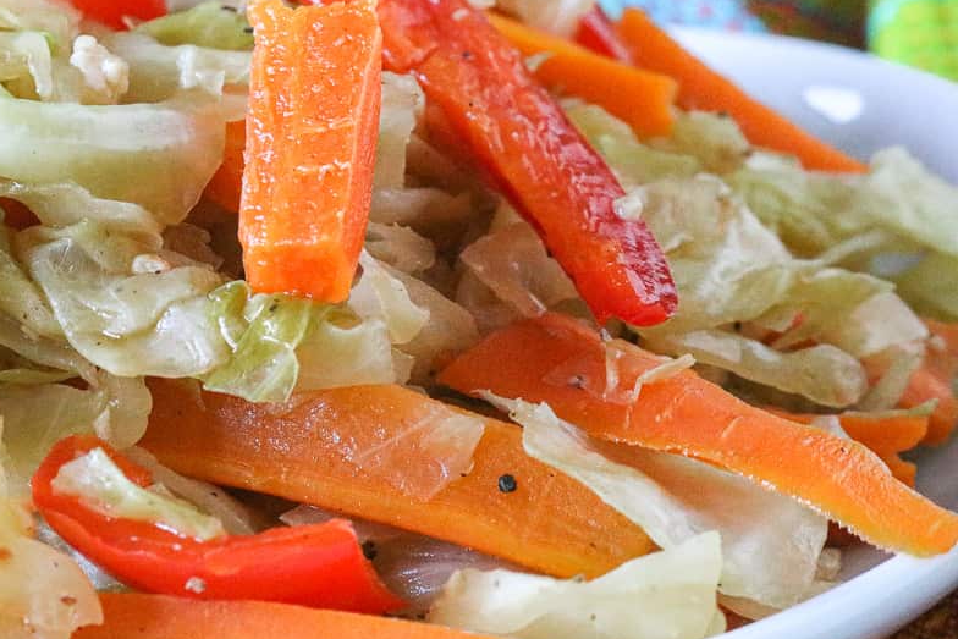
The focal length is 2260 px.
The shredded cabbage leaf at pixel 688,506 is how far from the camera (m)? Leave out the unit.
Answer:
0.261
